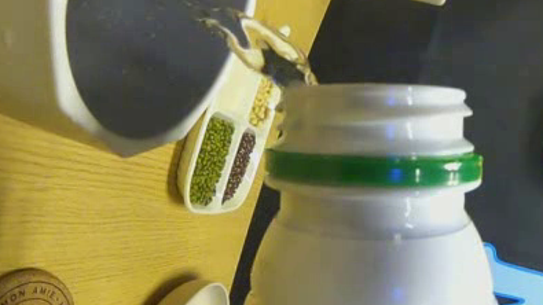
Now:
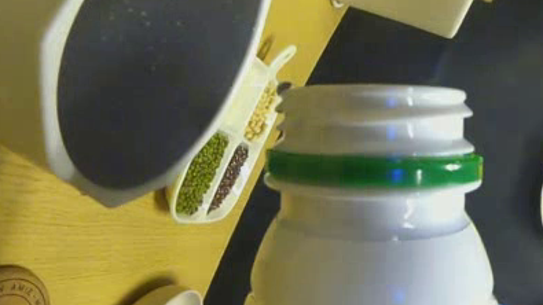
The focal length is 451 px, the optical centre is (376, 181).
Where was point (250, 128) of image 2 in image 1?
[254, 114]
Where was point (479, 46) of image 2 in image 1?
[469, 13]
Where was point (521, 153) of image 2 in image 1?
[526, 112]
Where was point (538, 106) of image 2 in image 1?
[536, 65]
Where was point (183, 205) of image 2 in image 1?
[197, 195]
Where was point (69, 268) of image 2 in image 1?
[90, 268]
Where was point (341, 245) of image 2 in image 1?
moved
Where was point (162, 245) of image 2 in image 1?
[182, 239]
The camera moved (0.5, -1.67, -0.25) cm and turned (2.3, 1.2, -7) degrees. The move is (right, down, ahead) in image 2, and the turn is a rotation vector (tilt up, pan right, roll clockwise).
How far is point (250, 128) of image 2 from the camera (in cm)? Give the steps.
Match in image 1: (254, 114)
Lens distortion: too large to triangulate
Estimated depth ≈ 50.8 cm
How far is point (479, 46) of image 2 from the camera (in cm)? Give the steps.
Match in image 1: (469, 13)
Lens distortion: too large to triangulate
Estimated depth ≈ 76.6 cm
